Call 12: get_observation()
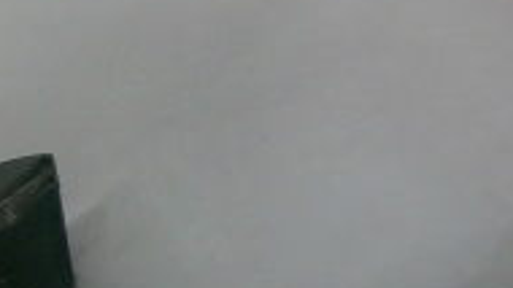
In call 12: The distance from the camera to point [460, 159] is one hundred seven millimetres.
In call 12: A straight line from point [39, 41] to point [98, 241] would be thirty-eight millimetres long.
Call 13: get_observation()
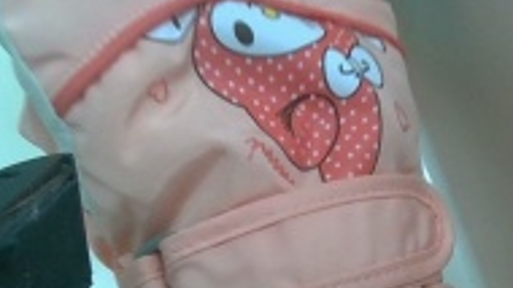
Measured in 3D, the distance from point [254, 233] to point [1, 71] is one hundred forty-one millimetres.
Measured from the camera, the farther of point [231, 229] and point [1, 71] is point [1, 71].
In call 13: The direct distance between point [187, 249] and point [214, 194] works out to thirteen millimetres.
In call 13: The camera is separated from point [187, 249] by one hundred thirteen millimetres.
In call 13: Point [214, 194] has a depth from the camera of one hundred twenty-one millimetres.
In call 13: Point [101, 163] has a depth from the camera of one hundred twenty-three millimetres.
